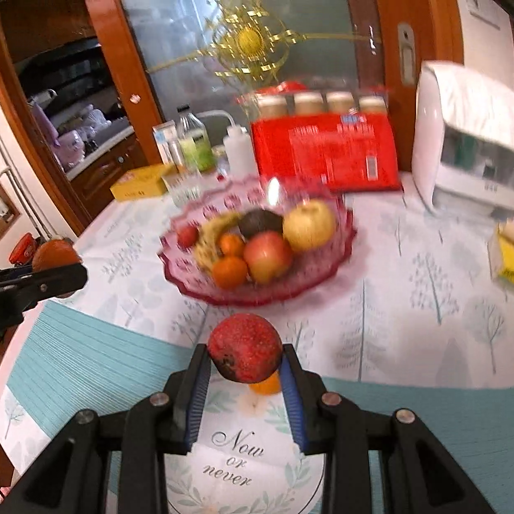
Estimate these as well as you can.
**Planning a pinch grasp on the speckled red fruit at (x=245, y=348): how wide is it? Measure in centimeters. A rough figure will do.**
It measures about 3 cm.

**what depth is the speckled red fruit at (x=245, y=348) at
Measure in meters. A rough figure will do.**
Close to 0.10 m.

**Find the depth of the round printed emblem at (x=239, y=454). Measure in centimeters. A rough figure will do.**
It's 23 cm away.

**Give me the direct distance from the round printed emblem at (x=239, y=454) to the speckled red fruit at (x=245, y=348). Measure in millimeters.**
I get 196 mm.

